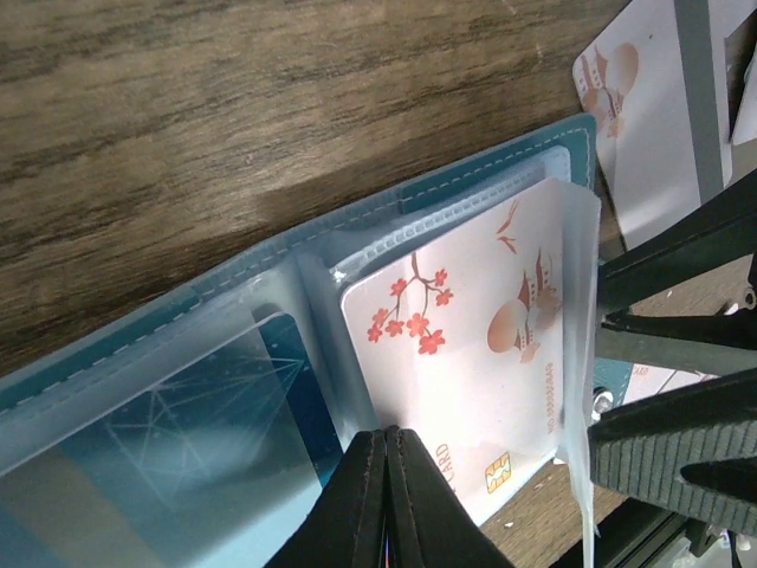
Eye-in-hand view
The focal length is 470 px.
### If I tell you to grab whichever is farther left in the image, which do you take, the blue card @ 285,401 or the white blossom card @ 474,355?
the blue card

### When the white blossom card @ 474,355 and the blue card @ 285,401 are slid together sideways, which edge of the white blossom card @ 474,355 makes contact, left or right?
left

